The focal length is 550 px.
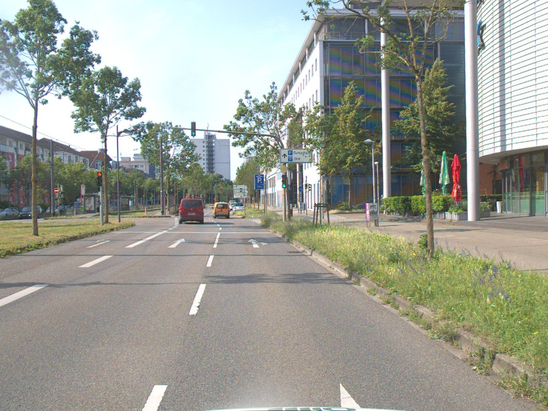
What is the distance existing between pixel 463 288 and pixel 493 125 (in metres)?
25.1

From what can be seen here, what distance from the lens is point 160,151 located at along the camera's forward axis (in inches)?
2802

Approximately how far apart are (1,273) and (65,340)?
7295mm

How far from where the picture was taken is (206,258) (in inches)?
627

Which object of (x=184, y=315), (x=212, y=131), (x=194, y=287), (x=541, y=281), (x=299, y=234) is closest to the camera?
(x=184, y=315)

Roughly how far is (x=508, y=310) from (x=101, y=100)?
118 ft

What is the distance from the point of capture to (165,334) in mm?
6596

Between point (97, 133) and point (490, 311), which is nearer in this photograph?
point (490, 311)

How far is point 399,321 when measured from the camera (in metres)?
7.32

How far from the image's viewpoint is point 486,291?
7071mm

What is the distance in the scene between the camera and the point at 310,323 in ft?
23.7

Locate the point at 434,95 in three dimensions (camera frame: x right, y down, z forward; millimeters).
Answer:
(16826, -10976, 57760)

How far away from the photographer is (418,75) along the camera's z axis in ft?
37.1

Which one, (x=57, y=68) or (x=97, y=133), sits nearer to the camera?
(x=57, y=68)

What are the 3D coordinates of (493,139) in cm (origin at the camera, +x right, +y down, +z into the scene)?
(1207, -346, 3026)

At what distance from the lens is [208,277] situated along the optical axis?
11736 millimetres

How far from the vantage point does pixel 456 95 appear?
63.7 m

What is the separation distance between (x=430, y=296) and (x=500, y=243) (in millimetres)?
10931

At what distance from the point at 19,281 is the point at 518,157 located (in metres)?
31.6

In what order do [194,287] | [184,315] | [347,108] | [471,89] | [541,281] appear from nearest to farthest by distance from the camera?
[184,315], [541,281], [194,287], [471,89], [347,108]

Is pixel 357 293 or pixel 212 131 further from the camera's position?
pixel 212 131

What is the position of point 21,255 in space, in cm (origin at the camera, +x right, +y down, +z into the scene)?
(-763, 143, 1682)

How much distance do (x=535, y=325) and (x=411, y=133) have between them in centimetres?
5727
